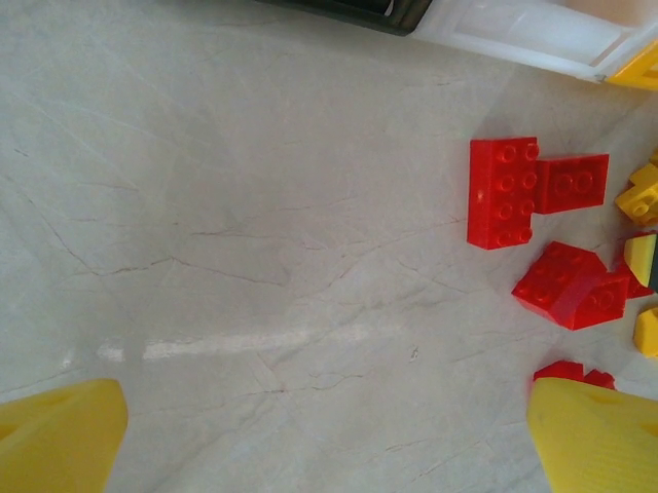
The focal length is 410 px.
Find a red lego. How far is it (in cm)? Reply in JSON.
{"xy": [504, 177], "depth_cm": 22.3}
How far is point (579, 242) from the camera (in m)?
0.286
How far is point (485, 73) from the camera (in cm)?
22.9
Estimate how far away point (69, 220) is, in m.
0.183
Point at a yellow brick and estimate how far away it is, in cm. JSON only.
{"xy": [645, 338], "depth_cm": 32.3}
